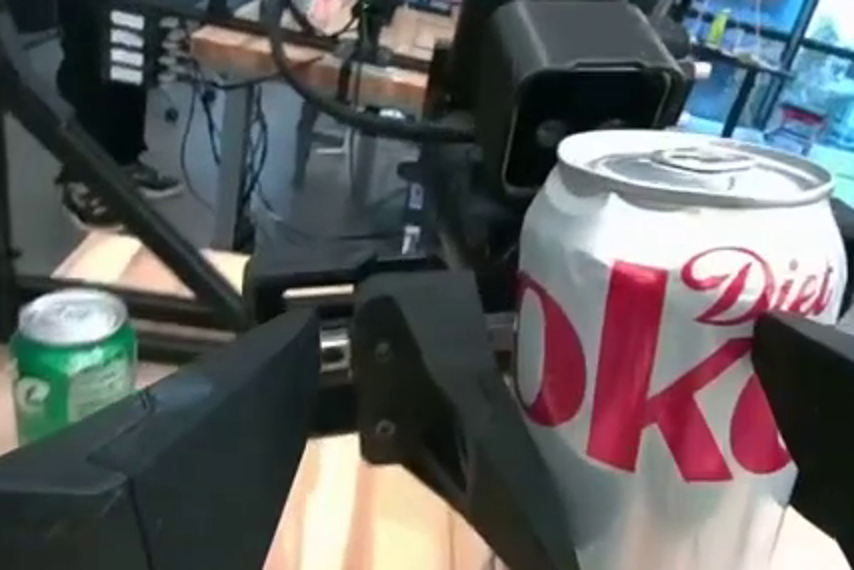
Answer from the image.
If the green can at (x=73, y=347) stays put, which way does the silver can at (x=683, y=235) go to reach it, right or left? Format: JSON
Answer: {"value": "left"}
The green can at (x=73, y=347) stays put; to reach it, must the silver can at (x=683, y=235) move farther from the camera or closer to it? Format: JSON
Answer: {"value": "farther"}
If the gripper has to reach the green can at (x=73, y=347), which way should it move vertically in the image, up or down? Format: JSON
Answer: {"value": "down"}
